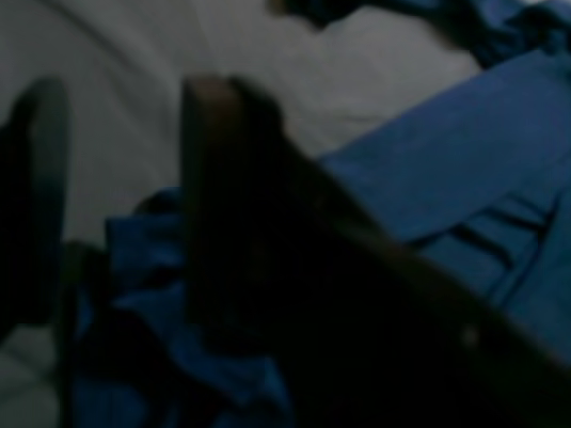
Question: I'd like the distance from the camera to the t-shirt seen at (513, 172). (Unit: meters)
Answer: about 0.482m

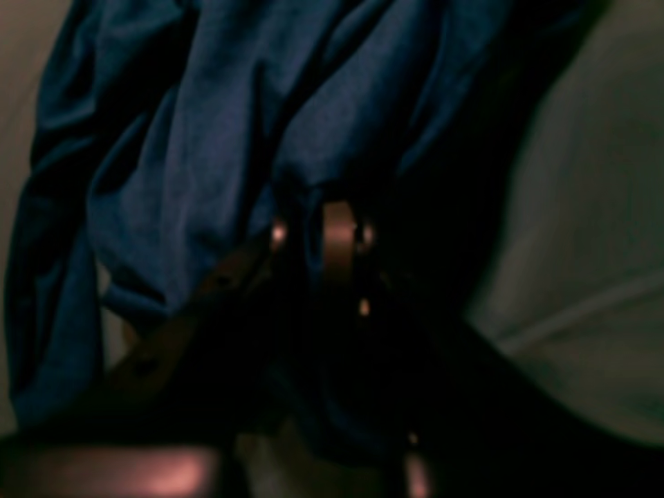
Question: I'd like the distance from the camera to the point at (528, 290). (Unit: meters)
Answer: about 0.147m

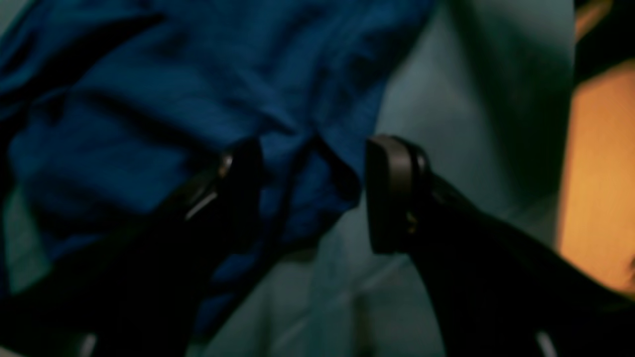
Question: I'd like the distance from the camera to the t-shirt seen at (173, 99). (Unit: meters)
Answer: about 0.149m

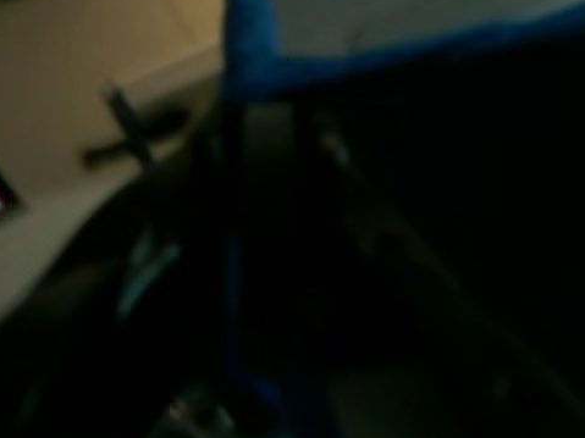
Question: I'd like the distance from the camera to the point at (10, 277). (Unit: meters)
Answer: about 0.640m

